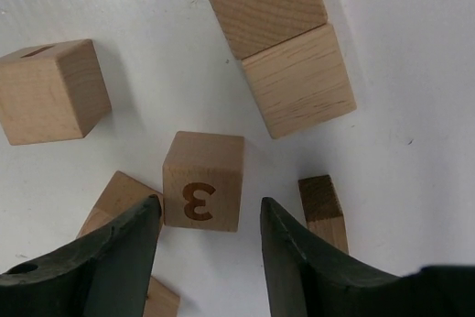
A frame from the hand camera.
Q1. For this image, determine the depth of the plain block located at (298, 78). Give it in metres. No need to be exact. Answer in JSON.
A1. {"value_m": 0.11}

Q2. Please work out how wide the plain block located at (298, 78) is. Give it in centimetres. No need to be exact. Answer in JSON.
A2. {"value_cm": 3}

